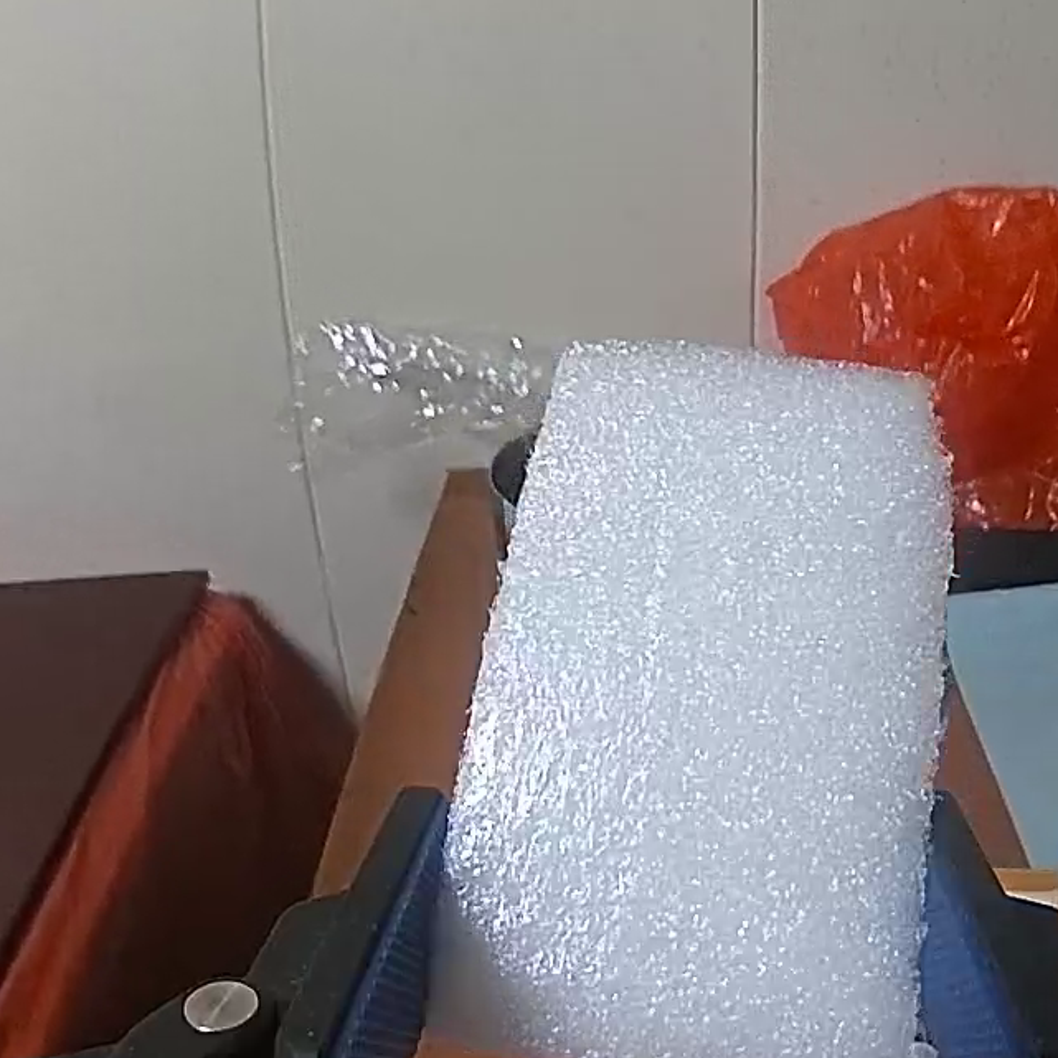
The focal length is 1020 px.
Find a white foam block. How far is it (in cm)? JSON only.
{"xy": [687, 832], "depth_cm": 10.9}
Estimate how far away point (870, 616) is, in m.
0.119
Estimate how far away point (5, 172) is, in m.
0.693
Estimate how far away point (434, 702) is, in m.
0.557
